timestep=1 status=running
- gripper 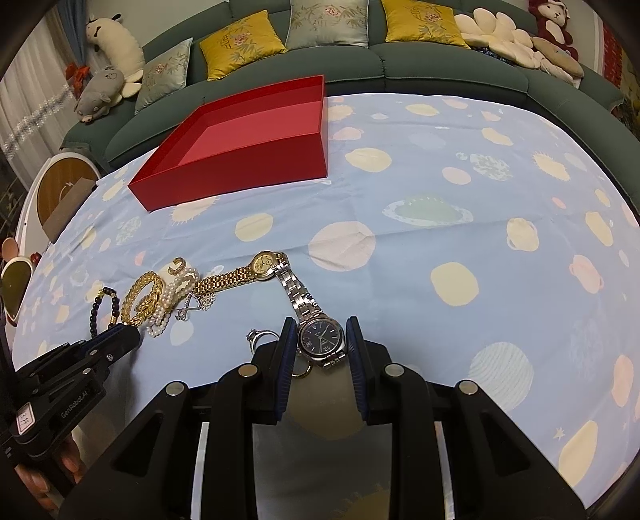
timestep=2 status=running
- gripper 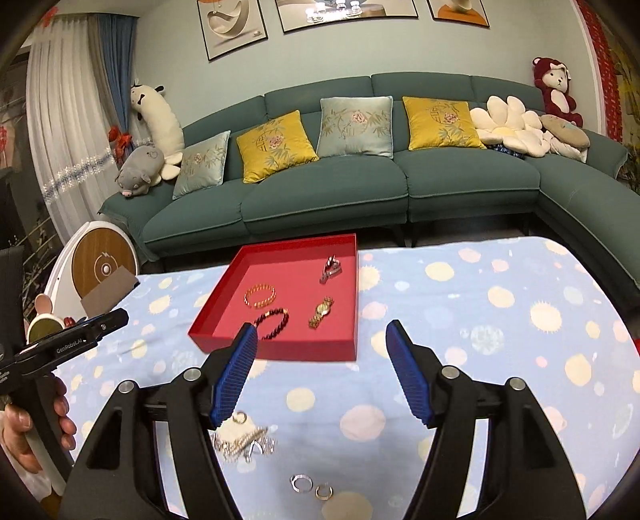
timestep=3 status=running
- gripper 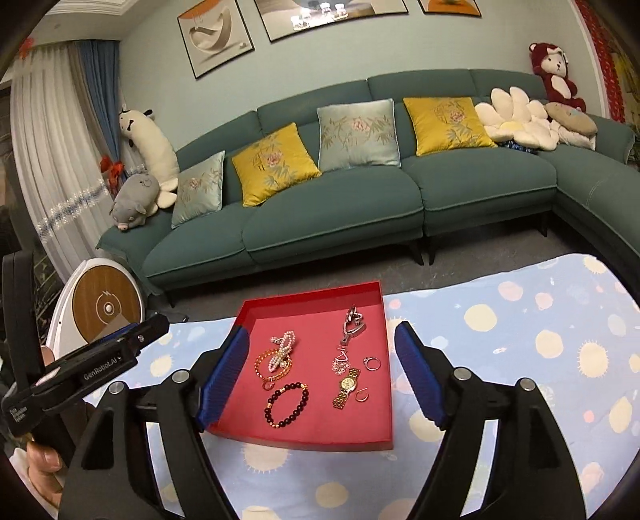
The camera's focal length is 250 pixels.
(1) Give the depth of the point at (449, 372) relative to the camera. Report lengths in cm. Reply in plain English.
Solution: From the lens, the point at (449, 372) is about 7.4 centimetres away.
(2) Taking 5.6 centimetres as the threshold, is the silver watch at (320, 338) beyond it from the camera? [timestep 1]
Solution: yes
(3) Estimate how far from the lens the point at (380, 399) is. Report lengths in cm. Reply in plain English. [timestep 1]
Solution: The depth of the point at (380, 399) is 6.8 centimetres.
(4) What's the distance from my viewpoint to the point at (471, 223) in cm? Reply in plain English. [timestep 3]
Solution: The point at (471, 223) lies at roughly 80.6 centimetres from the camera.
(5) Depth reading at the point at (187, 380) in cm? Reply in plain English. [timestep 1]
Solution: Along the camera's viewing axis, the point at (187, 380) is 13.6 centimetres out.
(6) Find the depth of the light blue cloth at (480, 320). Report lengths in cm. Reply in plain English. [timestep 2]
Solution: The estimated depth of the light blue cloth at (480, 320) from the camera is 28.6 centimetres.
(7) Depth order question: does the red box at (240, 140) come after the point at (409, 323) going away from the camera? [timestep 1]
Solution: yes
